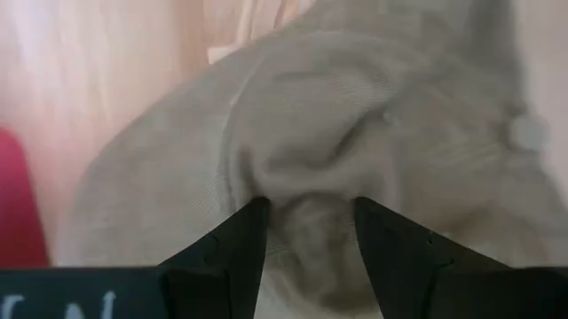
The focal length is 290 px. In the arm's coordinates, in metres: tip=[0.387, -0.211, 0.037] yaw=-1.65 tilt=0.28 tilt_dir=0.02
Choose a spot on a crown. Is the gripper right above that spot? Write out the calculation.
Crown: at (306, 207)
Spot straight below the gripper: (311, 204)
Offset right in the picture ~ -0.002 m
Offset up in the picture ~ -0.002 m
Picture right, in the arm's axes = (cos(yaw), sin(yaw)) = (cos(-1.65), sin(-1.65)) = (-0.079, -0.997)
Picture up, in the arm's axes = (-sin(yaw), cos(yaw)) = (0.997, -0.079)
Move = offset right * picture right + offset up * picture up = -0.002 * (-0.079, -0.997) + (-0.002) * (0.997, -0.079) = (-0.002, 0.002) m
New position = tip + move = (0.387, -0.211) + (-0.002, 0.002) = (0.385, -0.209) m
Distance to move = sqrt((-0.002)**2 + 0.002**2) = 0.003 m
Lined up (within 0.02 m)? 0.003 < 0.02, so yes
